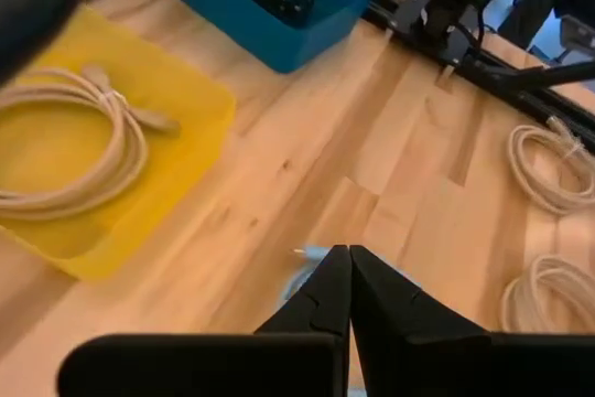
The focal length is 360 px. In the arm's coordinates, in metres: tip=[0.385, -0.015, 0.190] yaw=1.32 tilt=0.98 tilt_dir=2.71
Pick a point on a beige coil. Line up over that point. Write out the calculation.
Beige coil: pixel (52, 149)
Spot straight below the gripper: (263, 374)
Gap right in the picture: about -0.200 m
Gap up in the picture: about 0.164 m
Picture right, in the arm's axes = (cos(yaw), sin(yaw)) = (cos(1.32), sin(1.32)) = (0.248, 0.969)
Picture up, in the arm's axes = (-sin(yaw), cos(yaw)) = (-0.969, 0.248)
Move = gap right * picture right + gap up * picture up = -0.200 * (0.248, 0.969) + 0.164 * (-0.969, 0.248) = (-0.209, -0.153) m
New position = tip + move = (0.385, -0.015) + (-0.209, -0.153) = (0.176, -0.168) m
Length of the move = sqrt((-0.209)^2 + (-0.153)^2) = 0.259 m
Lined up before moving (within 0.02 m)? 0.259 >= 0.02, so no
